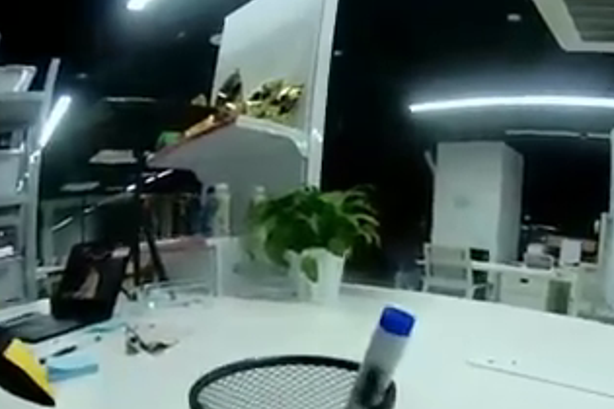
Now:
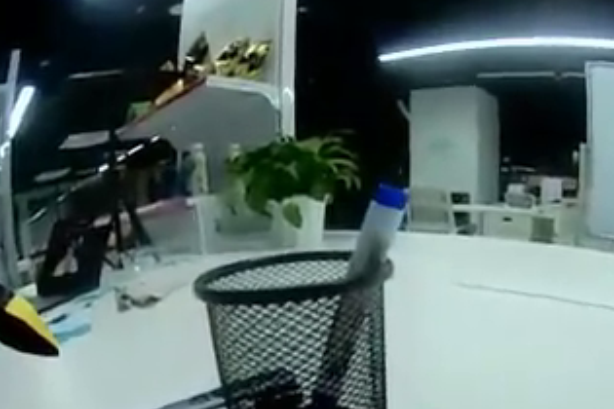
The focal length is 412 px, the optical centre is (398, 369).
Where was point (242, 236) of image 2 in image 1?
[259, 280]
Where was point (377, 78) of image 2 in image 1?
[406, 128]
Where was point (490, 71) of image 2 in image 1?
[517, 128]
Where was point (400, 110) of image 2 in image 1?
[426, 161]
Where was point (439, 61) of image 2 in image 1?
[468, 115]
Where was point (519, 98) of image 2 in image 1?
[544, 156]
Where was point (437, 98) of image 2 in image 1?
[463, 152]
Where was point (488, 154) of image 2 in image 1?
[509, 212]
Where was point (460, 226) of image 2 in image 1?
[478, 285]
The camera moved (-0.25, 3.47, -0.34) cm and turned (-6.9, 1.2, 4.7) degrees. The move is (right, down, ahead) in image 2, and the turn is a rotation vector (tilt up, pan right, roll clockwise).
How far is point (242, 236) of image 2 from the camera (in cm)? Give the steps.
In image 1: (259, 280)
Lens distortion: too large to triangulate
Estimated depth ≈ 107.4 cm
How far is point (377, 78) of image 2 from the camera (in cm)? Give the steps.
In image 1: (406, 128)
Lens distortion: too large to triangulate
Estimated depth ≈ 431.1 cm
